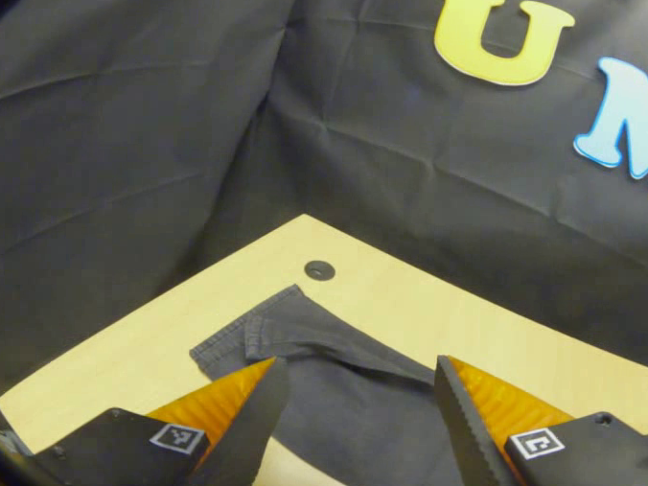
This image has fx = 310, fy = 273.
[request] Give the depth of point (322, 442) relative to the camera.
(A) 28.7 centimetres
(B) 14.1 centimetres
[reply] (A) 28.7 centimetres
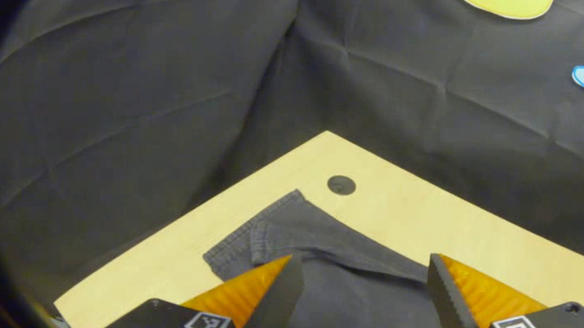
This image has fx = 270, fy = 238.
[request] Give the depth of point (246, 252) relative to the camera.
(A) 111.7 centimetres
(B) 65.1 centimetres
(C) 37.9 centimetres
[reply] (C) 37.9 centimetres
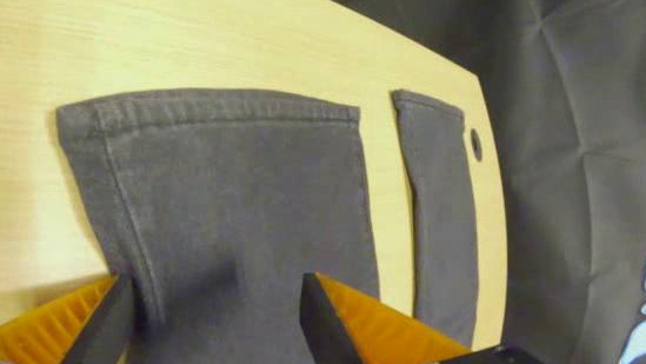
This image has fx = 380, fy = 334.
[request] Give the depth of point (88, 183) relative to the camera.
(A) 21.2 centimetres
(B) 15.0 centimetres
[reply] (B) 15.0 centimetres
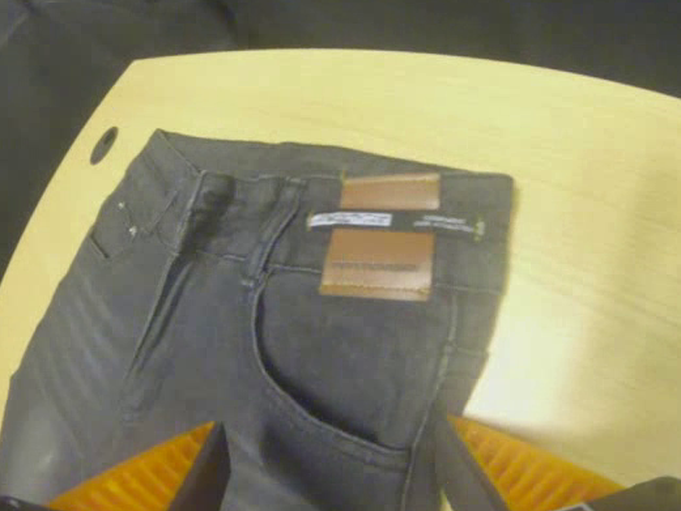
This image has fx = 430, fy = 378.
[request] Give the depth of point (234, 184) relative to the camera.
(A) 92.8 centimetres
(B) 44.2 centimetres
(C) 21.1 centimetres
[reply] (C) 21.1 centimetres
